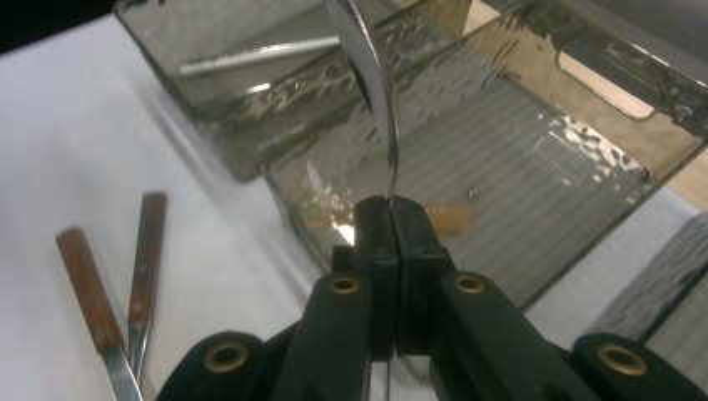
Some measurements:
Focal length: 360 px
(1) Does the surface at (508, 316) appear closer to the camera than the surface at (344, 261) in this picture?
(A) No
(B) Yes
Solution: B
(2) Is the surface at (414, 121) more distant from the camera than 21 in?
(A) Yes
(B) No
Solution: B
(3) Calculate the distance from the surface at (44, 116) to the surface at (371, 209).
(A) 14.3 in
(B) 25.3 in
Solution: A
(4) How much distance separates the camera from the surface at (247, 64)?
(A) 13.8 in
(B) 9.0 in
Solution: A
